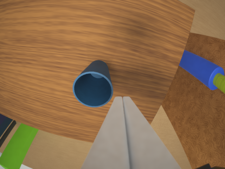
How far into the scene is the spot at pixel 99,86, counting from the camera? About 27.6 cm.
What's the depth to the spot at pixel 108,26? 25.1 cm.
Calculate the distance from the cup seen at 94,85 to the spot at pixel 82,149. About 202.0 cm, straight-line.
